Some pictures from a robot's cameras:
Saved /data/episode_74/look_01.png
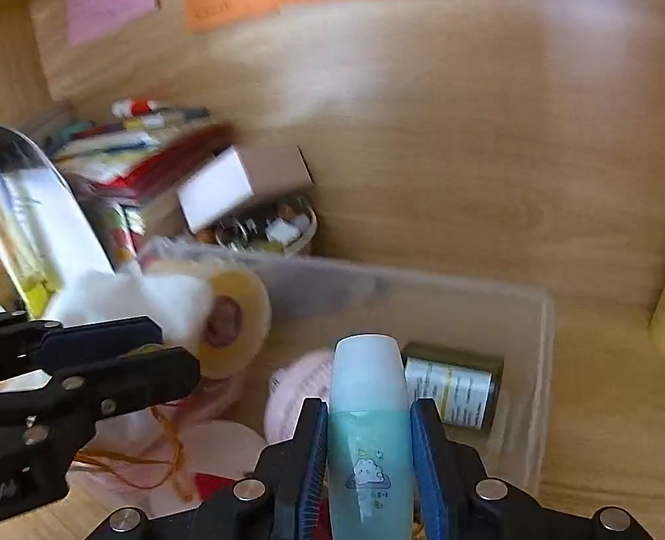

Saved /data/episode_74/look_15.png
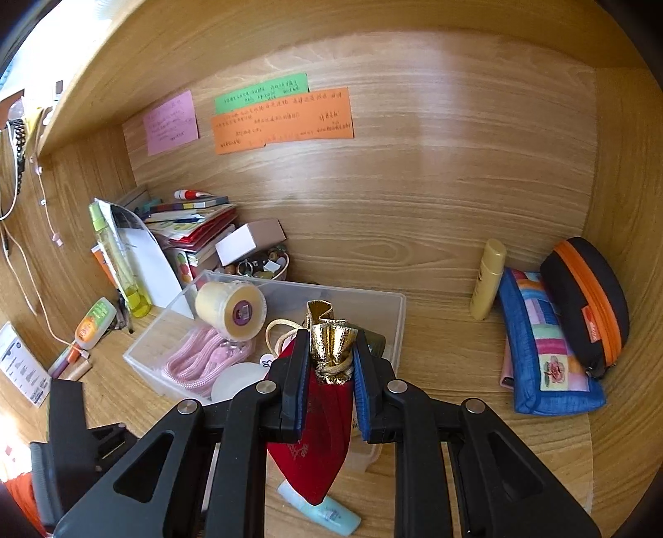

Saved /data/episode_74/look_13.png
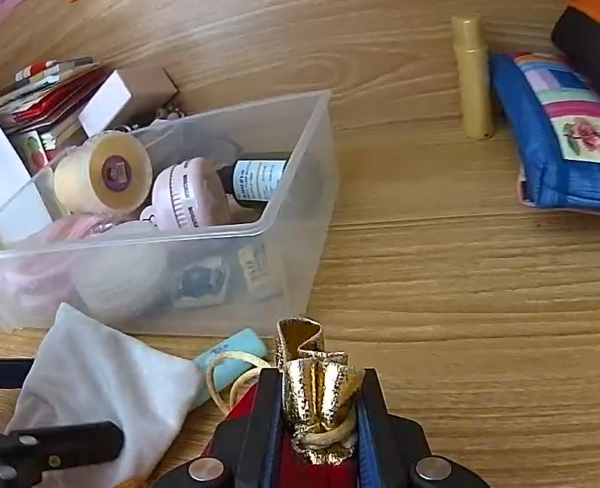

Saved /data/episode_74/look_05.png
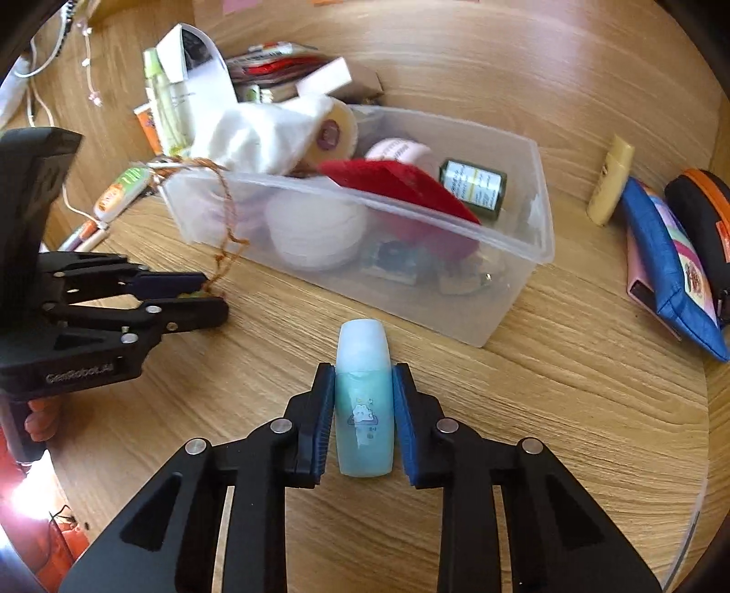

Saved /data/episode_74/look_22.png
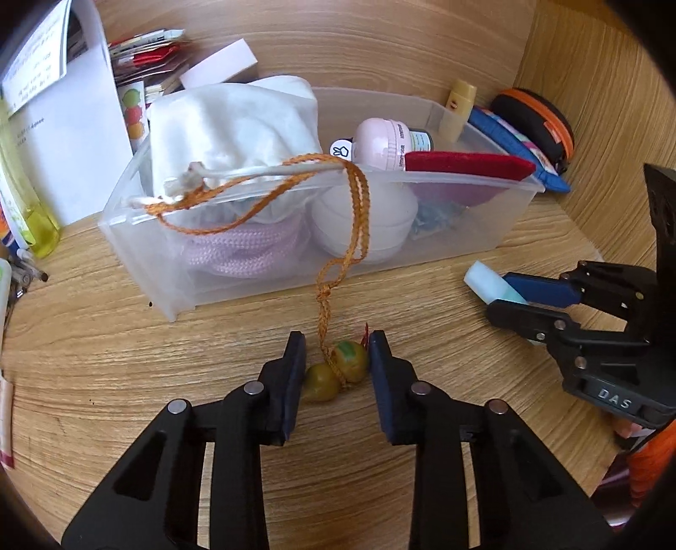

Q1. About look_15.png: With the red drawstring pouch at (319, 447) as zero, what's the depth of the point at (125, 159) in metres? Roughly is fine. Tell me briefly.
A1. By about 0.28m.

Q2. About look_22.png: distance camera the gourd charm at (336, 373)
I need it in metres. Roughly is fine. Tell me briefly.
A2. About 0.11m from the camera.

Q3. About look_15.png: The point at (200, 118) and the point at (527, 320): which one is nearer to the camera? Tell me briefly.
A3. It looks like the point at (527, 320) is nearer.

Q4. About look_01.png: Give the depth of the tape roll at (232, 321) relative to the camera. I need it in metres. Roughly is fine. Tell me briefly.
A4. Looks like 0.22m.

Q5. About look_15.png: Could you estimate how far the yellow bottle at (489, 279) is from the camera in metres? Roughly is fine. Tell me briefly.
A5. Its depth is about 0.25m.

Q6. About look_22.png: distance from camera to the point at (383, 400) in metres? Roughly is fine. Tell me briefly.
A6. Depth: 0.08m.

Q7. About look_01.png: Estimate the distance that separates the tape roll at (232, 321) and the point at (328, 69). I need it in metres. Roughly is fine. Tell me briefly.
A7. approx 0.18m

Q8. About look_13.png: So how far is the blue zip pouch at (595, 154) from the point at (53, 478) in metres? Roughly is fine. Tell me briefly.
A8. Around 0.31m.

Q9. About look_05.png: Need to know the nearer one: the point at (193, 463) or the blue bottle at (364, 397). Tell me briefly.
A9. The point at (193, 463) is nearer.

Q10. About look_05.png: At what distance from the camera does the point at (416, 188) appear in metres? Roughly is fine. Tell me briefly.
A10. Roughly 0.08m.

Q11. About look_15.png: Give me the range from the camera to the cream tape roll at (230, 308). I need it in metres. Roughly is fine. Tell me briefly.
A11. About 0.25m.

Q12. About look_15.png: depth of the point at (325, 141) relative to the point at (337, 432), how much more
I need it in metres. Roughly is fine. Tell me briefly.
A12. by 0.18m

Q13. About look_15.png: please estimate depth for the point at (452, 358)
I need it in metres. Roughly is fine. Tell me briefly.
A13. Approximately 0.25m.

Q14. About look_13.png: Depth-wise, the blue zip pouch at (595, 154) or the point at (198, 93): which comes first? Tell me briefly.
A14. Should be the blue zip pouch at (595, 154).

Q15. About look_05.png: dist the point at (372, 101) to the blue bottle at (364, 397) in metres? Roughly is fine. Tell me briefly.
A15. ~0.33m

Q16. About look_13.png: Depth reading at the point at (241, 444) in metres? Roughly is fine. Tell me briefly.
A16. About 0.08m from the camera.

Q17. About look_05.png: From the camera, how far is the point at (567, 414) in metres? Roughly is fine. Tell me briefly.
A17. I'd estimate 0.11m.

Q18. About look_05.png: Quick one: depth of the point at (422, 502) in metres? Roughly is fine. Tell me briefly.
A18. It's 0.10m away.

